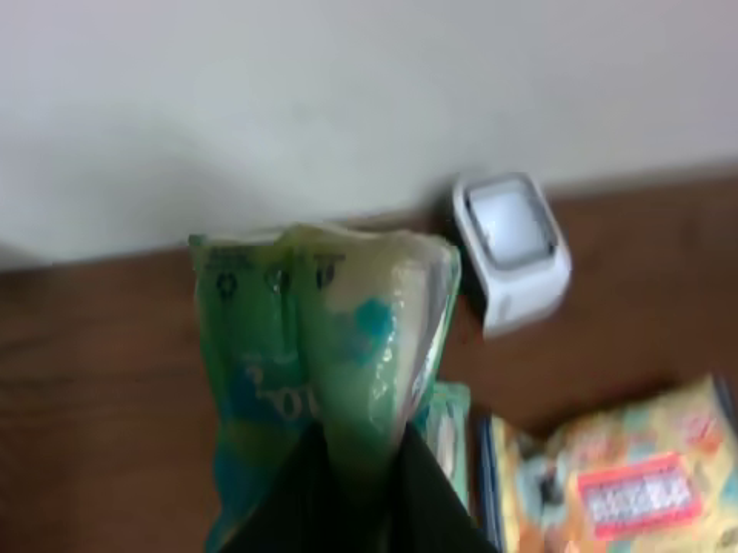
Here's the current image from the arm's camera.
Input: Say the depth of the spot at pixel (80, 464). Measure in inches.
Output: 15
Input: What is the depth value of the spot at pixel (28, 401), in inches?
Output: 16
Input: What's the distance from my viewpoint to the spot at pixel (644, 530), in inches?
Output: 14
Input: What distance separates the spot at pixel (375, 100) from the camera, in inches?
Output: 16
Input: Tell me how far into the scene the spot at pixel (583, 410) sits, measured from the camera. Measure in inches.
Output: 17
